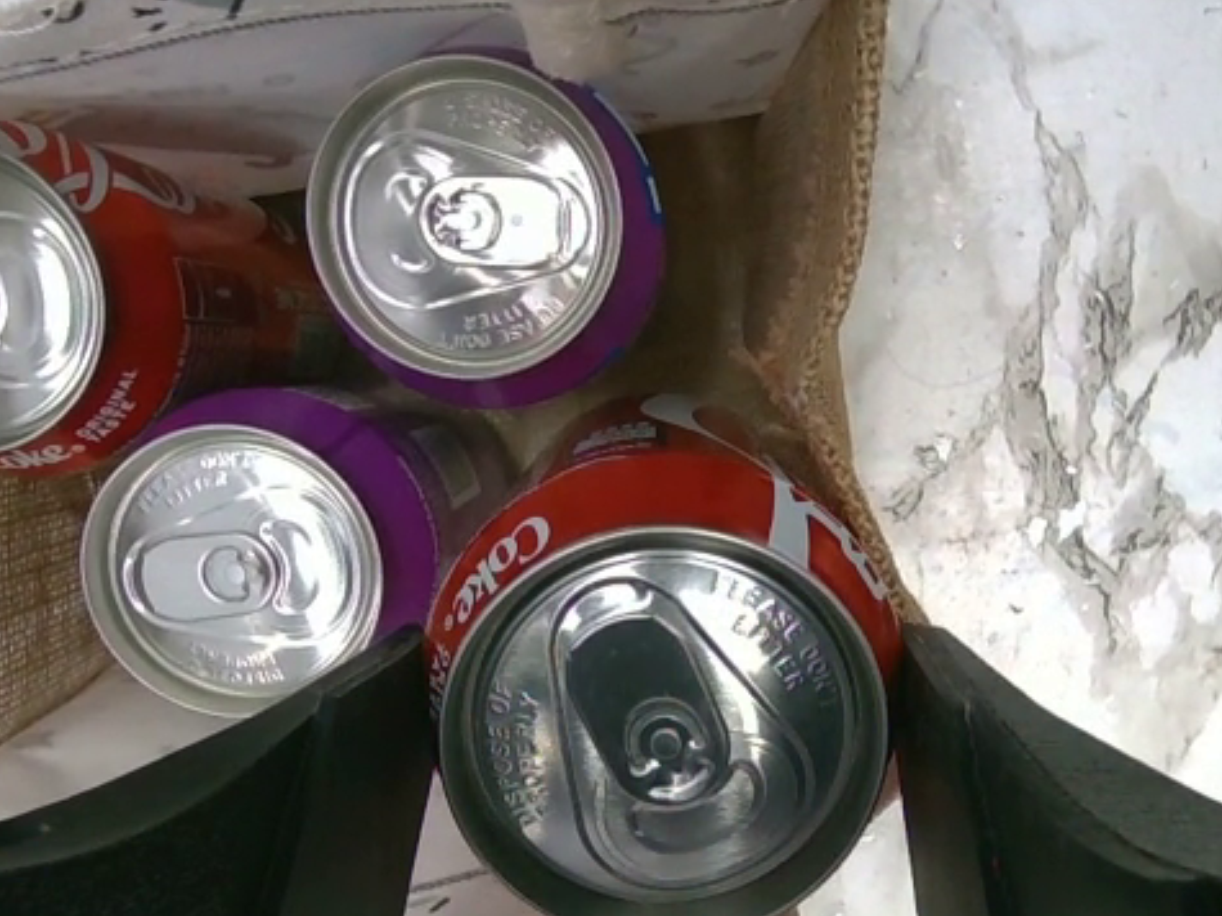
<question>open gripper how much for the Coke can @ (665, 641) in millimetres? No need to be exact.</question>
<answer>60 millimetres</answer>
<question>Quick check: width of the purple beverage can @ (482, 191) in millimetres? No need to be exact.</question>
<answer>60 millimetres</answer>
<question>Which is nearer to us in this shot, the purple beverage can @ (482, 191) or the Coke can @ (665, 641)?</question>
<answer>the Coke can</answer>
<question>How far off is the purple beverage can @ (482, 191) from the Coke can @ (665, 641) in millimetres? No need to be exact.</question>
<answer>95 millimetres</answer>
